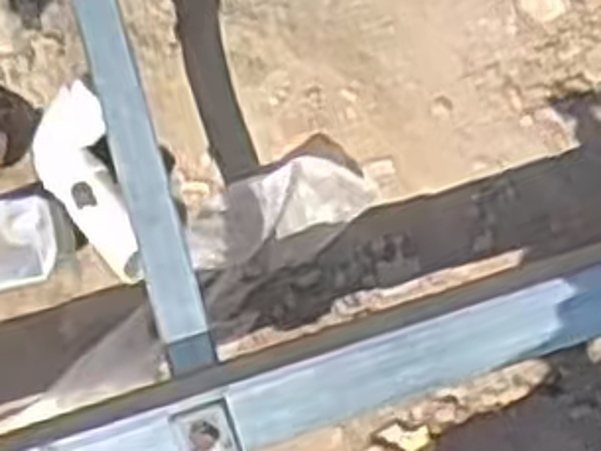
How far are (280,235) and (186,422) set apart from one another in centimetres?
28.3

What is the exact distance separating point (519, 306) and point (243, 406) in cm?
21.4

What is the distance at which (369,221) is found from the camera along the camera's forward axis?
1206mm

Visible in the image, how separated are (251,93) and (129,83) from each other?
17.3 centimetres

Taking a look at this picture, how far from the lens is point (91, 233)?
1217 millimetres

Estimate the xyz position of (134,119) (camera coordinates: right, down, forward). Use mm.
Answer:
(-139, -90, 1116)

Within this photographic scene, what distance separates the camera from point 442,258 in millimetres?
1194

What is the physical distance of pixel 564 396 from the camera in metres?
1.156

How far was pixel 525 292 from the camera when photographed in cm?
96.7

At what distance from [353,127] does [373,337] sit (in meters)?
0.323

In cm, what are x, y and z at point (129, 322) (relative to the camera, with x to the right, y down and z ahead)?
(-15.4, 8.7, 119.7)

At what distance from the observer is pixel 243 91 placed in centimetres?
127.3

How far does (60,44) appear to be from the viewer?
1.299 m

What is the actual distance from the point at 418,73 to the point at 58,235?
0.370 m

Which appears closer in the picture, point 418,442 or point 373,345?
point 373,345

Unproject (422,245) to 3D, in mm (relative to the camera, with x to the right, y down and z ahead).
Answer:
(111, 18, 1199)

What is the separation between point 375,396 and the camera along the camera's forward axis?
97.6 cm

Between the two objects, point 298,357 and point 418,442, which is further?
point 418,442

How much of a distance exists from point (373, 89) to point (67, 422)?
1.522 feet

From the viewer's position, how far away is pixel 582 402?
115.3 centimetres
